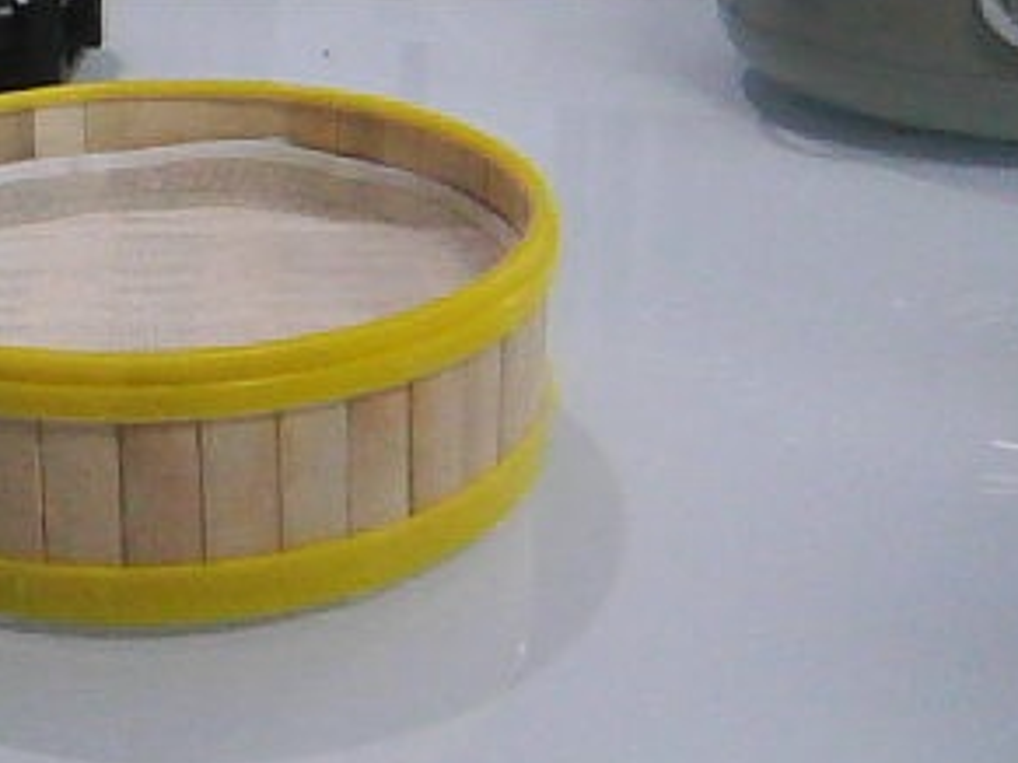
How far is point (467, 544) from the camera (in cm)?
43.3
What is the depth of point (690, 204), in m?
0.660
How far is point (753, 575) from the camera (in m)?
0.428
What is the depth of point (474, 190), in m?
0.521
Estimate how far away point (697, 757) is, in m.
0.365
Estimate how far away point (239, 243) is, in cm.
54.5
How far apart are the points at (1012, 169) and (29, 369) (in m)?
0.478
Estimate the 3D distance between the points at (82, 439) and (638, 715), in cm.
13.7
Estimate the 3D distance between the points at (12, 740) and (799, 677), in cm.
17.7
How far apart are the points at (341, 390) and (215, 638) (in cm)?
6.6
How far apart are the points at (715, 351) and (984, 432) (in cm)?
8.3
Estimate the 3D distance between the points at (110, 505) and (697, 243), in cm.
31.1
